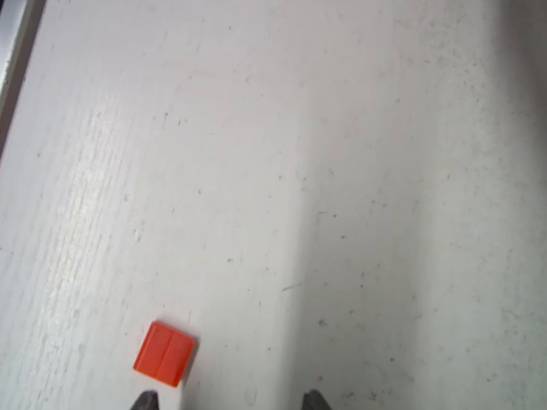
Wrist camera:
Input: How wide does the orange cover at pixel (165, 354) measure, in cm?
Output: Roughly 1.8 centimeters.
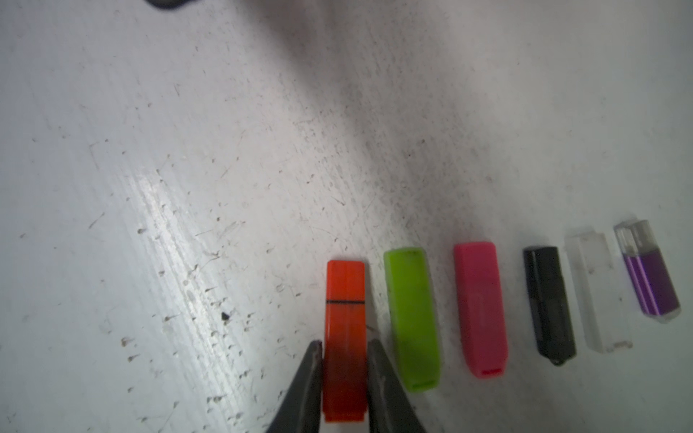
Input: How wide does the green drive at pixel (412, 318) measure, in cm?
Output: Roughly 2.0 centimeters.
